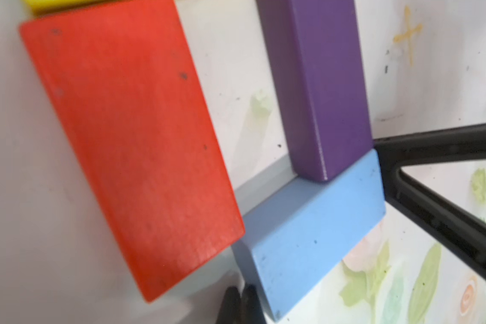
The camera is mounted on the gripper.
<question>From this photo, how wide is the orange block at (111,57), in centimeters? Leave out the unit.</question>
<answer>2.8</answer>
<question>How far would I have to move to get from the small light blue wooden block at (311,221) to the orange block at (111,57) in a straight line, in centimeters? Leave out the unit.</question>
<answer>7.1</answer>
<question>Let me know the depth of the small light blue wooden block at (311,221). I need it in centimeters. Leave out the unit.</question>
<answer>9.2</answer>
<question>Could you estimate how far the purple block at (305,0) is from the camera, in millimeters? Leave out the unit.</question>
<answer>82</answer>
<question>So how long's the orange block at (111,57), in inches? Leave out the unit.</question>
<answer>2.3</answer>
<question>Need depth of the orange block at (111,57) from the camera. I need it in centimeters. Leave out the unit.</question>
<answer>5.6</answer>
